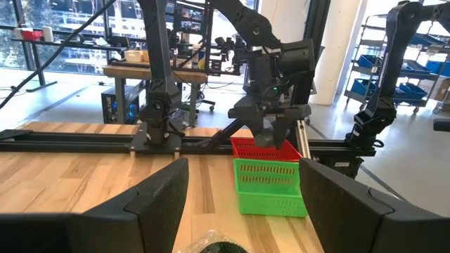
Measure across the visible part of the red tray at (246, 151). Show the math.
True size ≈ 15.9 cm
Edges: (233, 147), (297, 151)
Size in the image = √((297 - 233)² + (151 - 147)²) = 64 px
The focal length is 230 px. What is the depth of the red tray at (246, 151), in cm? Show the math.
Depth = focal length × true size / size in the image = 230 × 15.9 / 64 = 57.1 cm
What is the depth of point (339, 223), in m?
0.075
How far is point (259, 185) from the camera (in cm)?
49.2
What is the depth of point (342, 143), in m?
0.702
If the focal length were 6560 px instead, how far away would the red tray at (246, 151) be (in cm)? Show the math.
Depth = focal length × true size / size in the image = 6560 × 15.9 / 64 = 1629.8 cm
